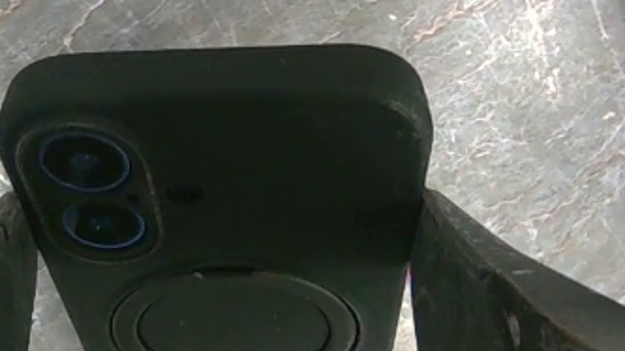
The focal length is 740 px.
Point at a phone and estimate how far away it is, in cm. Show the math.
Pixel: (222, 199)
Endpoints: (42, 251), (411, 245)
Span in the image = sqrt((411 - 42)**2 + (251 - 245)**2) = 369 px
Physical span ~ 7.1 cm
Distance = focal length * physical span / span in the image = 740 * 7.1 / 369 = 14.2 cm
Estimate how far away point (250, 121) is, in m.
0.120
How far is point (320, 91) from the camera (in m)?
0.117
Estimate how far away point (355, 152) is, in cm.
12.4
